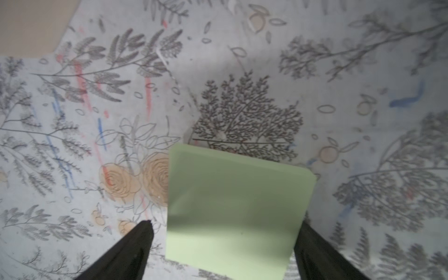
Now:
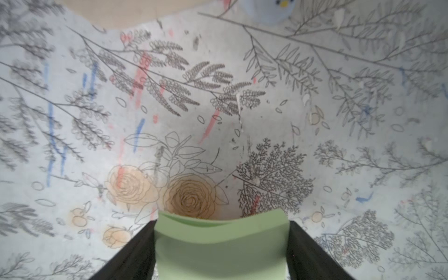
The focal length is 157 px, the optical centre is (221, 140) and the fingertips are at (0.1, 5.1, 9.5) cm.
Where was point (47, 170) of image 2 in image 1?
[66, 186]
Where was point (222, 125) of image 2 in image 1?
[159, 90]
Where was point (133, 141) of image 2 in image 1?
[101, 141]
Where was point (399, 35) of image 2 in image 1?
out of view
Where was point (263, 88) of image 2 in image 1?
[178, 26]
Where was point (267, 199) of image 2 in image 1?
[244, 152]
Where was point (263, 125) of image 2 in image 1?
[198, 68]
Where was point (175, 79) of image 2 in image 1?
[103, 69]
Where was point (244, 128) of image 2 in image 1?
[180, 82]
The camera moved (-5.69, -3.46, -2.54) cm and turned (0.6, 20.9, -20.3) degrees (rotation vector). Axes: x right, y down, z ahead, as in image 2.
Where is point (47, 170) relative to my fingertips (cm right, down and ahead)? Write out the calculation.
In image 1: (66, 186)
Lens distortion: small
With the camera's turn undone = (66, 186) rotated by (-0.6, -20.9, 20.3) degrees = (-140, 108)
Parallax in x = -140 - 47 = -187 px
Pixels from centre = -140 - 221 = -361 px
Depth = (focal length × move right - pixels from centre × move ahead) / parallax = (157 × (-5.69) - (-361) × (-2.54)) / (-187) = (-893.33 - 916.94) / (-187) = -1810.27 / (-187) = 9.7 cm
Right of the camera = (x - centre x) × depth / focal length = (47 - 221) × 9.7 / 157 = -10.8 cm
Down from the camera = (y - centre y) × depth / focal length = (170 - 140) × 9.7 / 157 = 1.9 cm
From the fingertips = (right, down, depth) - fingertips = (-10.8, 1.9, 9.7) - (0.1, 5.1, 9.5) = (-10.9, -3.2, 0.2) cm
Between the fingers? no
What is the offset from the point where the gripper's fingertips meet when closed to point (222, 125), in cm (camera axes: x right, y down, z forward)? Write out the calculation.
In image 1: (159, 90)
Lens distortion: small
With the camera's turn undone = (159, 90) rotated by (-0.6, -20.9, 20.3) degrees = (108, 47)
Parallax in x = 108 - 222 = -114 px
Pixels from centre = 108 - 221 = -113 px
Depth = (focal length × move right - pixels from centre × move ahead) / parallax = (157 × (-5.69) - (-113) × (-2.54)) / (-114) = (-893.33 - 287.02) / (-114) = -1180.35 / (-114) = 10.4 cm
Right of the camera = (x - centre x) × depth / focal length = (222 - 221) × 10.4 / 157 = 0.1 cm
Down from the camera = (y - centre y) × depth / focal length = (125 - 140) × 10.4 / 157 = -1.0 cm
From the fingertips = (right, down, depth) - fingertips = (0.1, -1.0, 10.4) - (0.1, 5.1, 9.5) = (0.0, -6.1, 0.9) cm
Between the fingers? no
